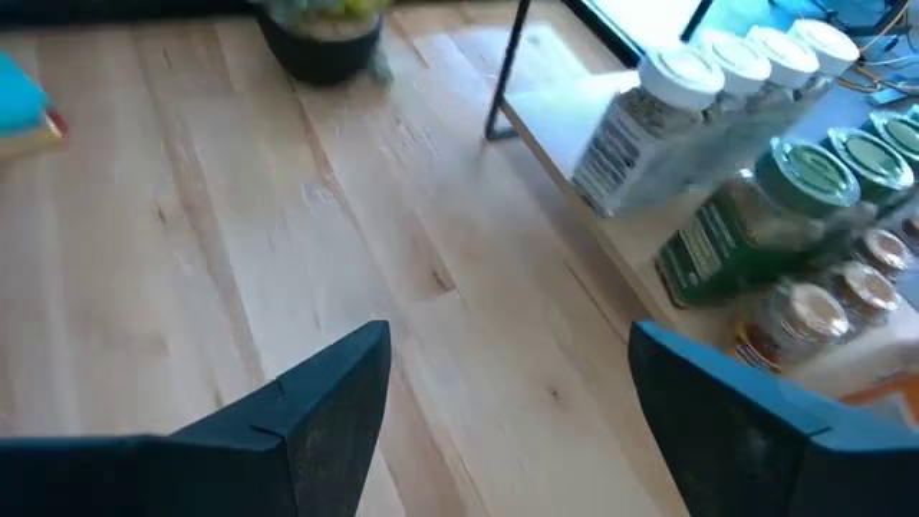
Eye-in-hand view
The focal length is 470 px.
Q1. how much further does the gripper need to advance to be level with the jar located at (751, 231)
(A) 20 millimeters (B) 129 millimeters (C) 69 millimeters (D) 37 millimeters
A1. (B) 129 millimeters

